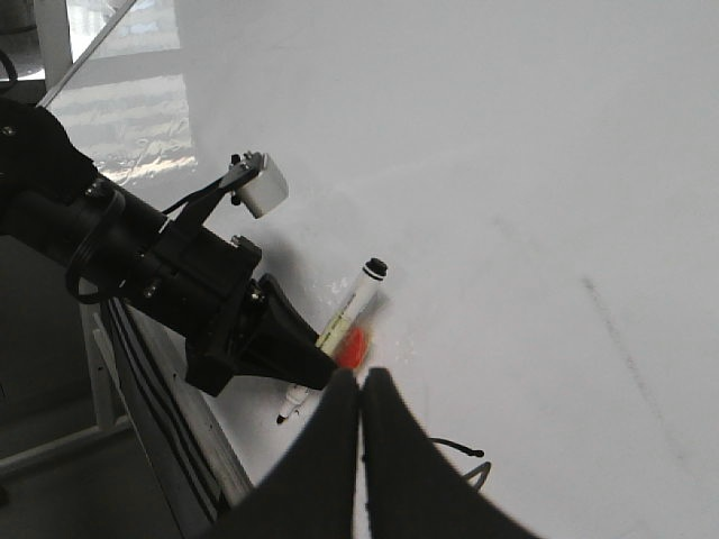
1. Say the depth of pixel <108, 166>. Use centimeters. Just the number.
64.1
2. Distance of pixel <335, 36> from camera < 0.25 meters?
No.
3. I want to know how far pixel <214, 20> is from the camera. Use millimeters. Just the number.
649
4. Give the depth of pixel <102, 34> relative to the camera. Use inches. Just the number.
30.8
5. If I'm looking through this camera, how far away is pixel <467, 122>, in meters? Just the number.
0.414
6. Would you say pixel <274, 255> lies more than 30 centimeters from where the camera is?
Yes.
